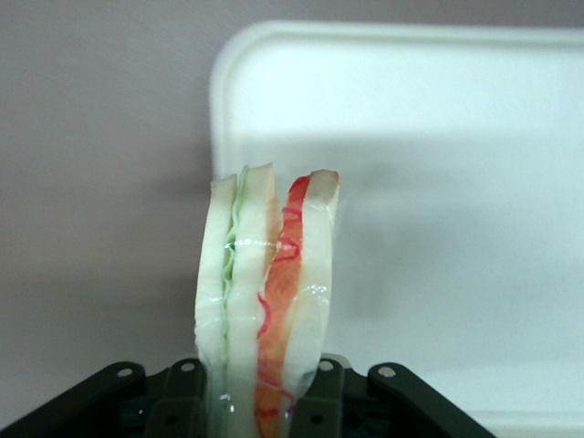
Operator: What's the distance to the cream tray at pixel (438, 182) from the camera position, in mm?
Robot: 204 millimeters or so.
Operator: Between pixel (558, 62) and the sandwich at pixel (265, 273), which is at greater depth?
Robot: Probably pixel (558, 62).
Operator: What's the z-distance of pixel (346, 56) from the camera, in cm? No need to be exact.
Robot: I'd say 18 centimeters.
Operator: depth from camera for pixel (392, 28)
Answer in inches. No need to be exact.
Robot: Roughly 7 inches.
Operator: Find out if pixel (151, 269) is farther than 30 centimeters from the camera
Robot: no
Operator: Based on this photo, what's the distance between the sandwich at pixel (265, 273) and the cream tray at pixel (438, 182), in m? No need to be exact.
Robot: approx 0.13 meters
